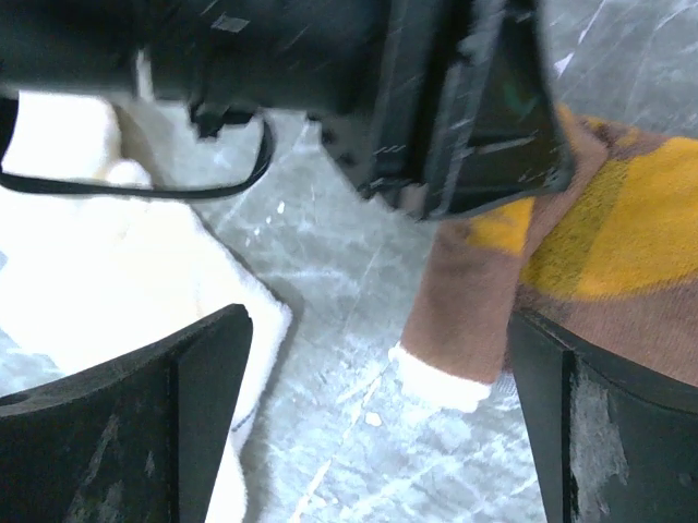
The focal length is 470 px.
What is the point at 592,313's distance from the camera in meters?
0.186

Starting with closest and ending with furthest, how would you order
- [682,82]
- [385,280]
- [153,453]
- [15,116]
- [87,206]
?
[153,453]
[15,116]
[682,82]
[385,280]
[87,206]

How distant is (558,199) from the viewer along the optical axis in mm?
190

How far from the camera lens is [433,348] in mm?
192

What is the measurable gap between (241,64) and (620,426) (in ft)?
0.363

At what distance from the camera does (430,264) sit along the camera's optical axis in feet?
0.648

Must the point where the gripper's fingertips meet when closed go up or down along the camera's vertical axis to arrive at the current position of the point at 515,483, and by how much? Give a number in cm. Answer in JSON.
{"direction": "down", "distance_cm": 8.9}

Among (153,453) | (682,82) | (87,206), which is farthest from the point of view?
(87,206)

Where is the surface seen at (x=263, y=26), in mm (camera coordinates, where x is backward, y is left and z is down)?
(-112, 20, -55)

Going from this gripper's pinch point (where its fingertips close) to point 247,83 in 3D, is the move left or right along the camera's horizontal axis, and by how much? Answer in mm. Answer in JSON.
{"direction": "left", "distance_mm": 35}

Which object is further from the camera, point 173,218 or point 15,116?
point 173,218

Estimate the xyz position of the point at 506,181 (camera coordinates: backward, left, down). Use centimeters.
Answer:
(-16.7, -5.7, -2.9)

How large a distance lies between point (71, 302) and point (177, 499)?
0.257 meters

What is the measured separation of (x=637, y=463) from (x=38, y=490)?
0.276ft

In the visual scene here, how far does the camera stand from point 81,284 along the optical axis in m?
0.317

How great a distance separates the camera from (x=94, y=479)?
0.078 m

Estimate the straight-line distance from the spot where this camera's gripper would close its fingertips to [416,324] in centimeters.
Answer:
5.3

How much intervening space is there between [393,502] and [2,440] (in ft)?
0.736

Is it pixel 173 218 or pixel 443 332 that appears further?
pixel 173 218

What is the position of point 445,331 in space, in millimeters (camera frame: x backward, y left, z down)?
(-190, -40, 29)

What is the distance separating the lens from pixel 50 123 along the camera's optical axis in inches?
12.74

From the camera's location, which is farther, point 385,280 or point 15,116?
point 385,280

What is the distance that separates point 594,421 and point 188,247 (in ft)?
0.800

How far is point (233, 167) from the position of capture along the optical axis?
0.293 metres

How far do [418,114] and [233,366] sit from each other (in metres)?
0.088

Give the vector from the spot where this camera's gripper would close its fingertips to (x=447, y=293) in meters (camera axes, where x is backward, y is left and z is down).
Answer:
(-0.040, -0.031, -0.005)

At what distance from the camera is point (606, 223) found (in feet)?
0.603
